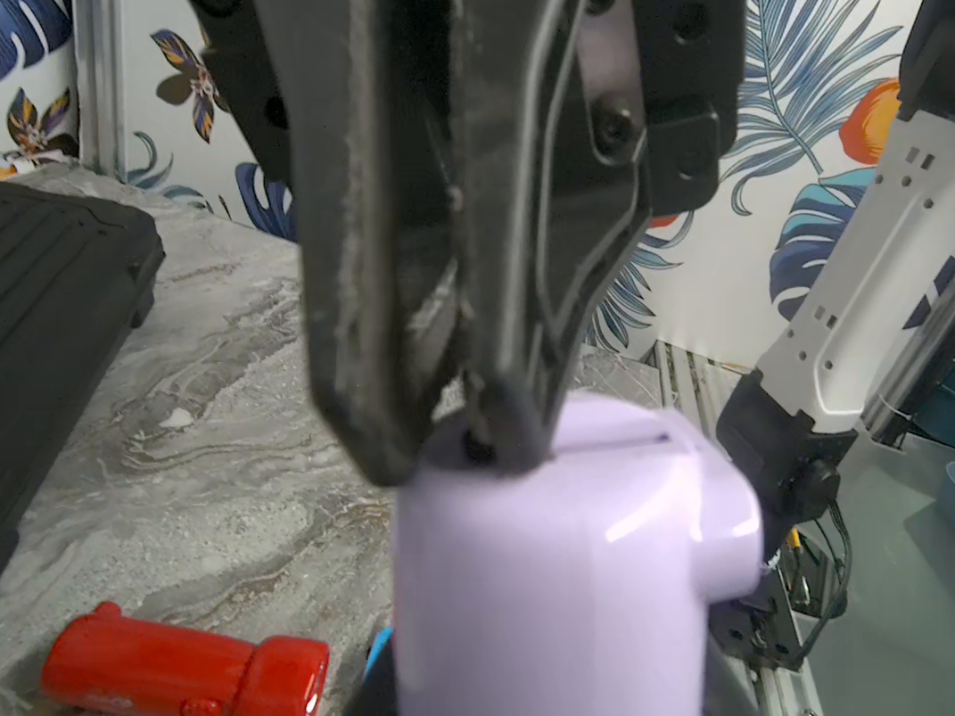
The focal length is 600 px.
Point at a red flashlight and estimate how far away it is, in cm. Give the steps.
Location: (136, 668)
Edges: (56, 641), (319, 702)
Size in pixels = √((319 − 56)² + (702 − 641)²) = 270 px
Real size ≈ 12.3 cm
Distance from the camera = focal length × real size / size in pixels = 600 × 12.3 / 270 = 27.3 cm
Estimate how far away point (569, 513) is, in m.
0.06
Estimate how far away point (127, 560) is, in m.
0.35
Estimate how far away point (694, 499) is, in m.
0.07
